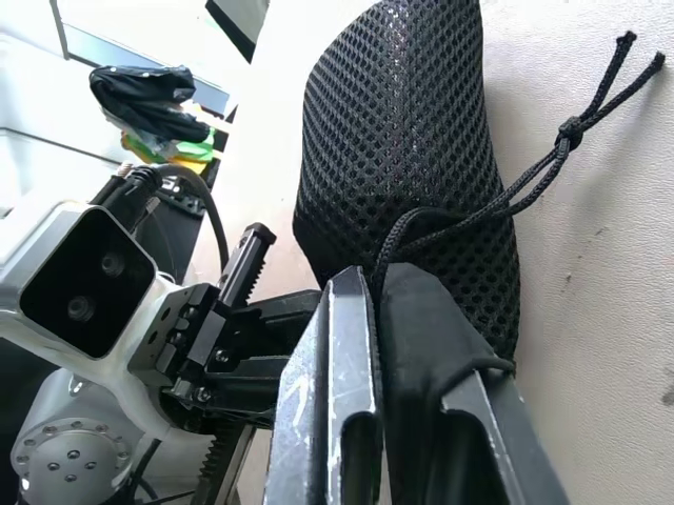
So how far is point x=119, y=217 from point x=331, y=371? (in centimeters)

13.0 centimeters

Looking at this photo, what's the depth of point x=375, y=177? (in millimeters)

142 millimeters

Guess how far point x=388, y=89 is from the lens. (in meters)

0.157 meters

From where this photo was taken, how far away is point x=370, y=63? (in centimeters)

16.7 centimeters

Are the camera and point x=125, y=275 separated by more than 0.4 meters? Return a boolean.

false

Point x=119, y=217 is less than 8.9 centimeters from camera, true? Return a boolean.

false

